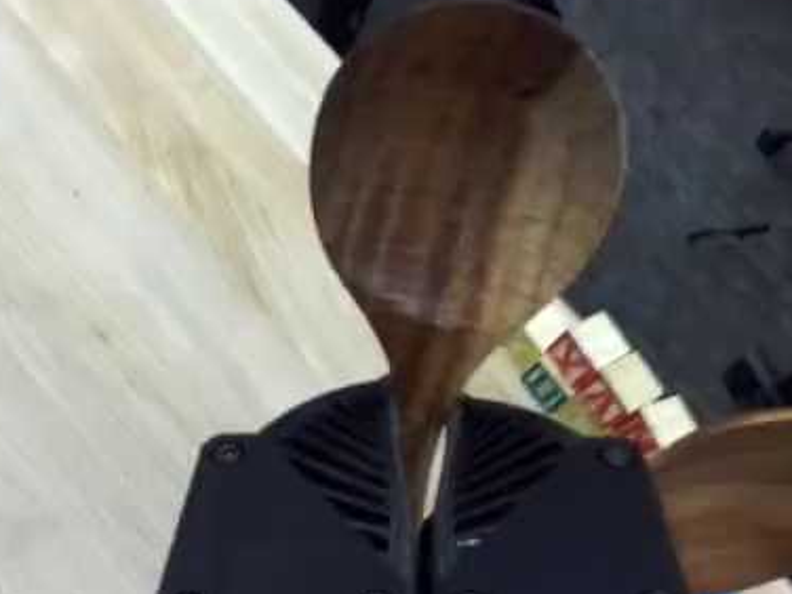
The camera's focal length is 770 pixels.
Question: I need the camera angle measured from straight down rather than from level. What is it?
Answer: 36°.

